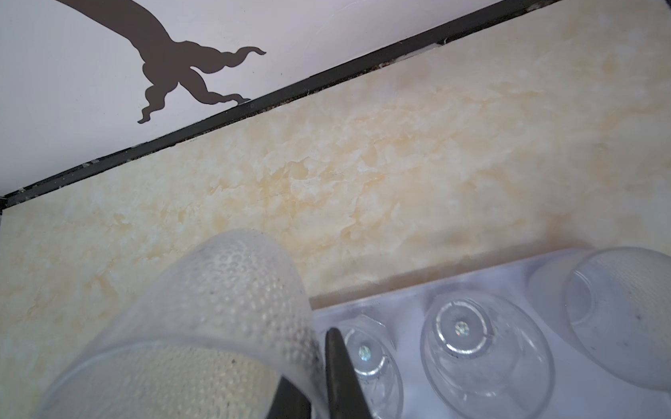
[request] What depth would a depth sensor at the camera report for pixel (x=58, y=186)? No need to be exact.
[reply] roughly 51 centimeters
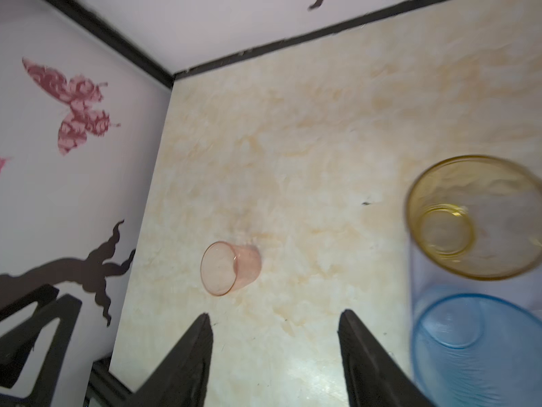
[request] What depth would a depth sensor at the camera report for pixel (x=149, y=322)? No need to be exact.
[reply] roughly 51 centimeters
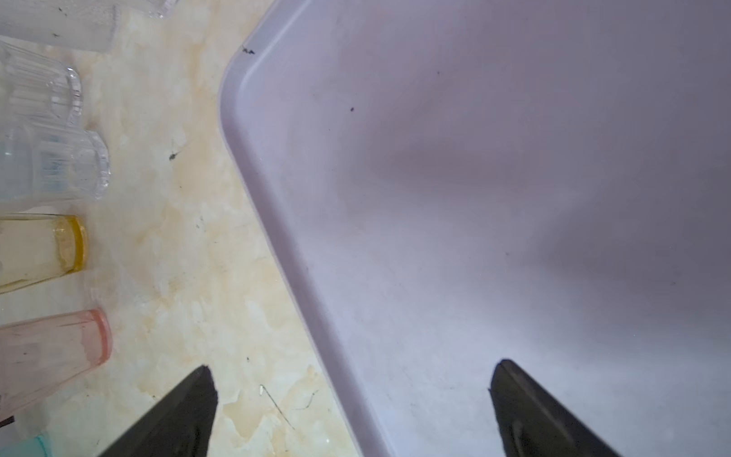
[request] What depth would a depth sensor at the camera report for pixel (x=380, y=210)? No need to be exact.
[reply] roughly 16 centimeters
